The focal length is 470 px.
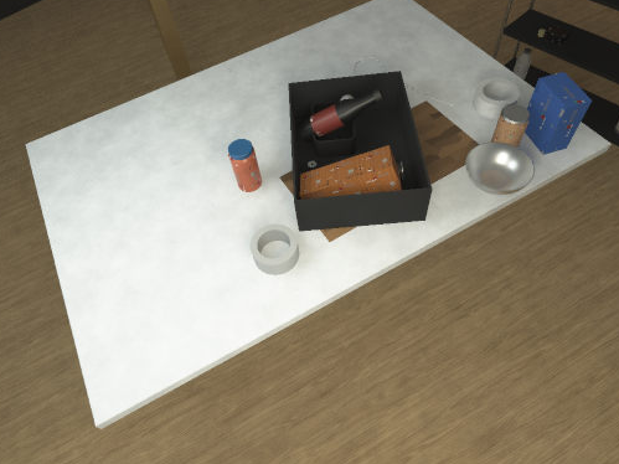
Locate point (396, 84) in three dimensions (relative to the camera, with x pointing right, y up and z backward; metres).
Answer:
(0.236, 0.400, -1.272)

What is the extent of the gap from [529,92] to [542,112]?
20.8cm

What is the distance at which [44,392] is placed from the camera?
1.690 m

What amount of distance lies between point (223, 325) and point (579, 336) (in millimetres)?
1294

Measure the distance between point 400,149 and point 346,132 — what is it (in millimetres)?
155

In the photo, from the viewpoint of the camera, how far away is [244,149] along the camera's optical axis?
1102mm

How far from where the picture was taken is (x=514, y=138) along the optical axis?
1147 millimetres

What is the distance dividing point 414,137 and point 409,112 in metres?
0.077

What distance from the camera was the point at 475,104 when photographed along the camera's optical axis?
1294 millimetres

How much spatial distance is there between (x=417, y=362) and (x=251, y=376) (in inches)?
22.77

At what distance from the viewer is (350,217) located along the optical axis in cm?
109.6

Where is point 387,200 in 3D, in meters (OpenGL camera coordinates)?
(0.173, 0.071, -1.047)

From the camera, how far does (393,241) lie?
1099mm

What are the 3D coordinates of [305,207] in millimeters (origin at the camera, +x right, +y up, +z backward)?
(-8, 55, -1053)

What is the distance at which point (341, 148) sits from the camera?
122.1 centimetres

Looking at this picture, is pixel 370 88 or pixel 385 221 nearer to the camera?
pixel 385 221

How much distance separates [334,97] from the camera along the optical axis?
1.294 meters

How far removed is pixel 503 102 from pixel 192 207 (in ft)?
2.814

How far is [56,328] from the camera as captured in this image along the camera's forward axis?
1824 mm
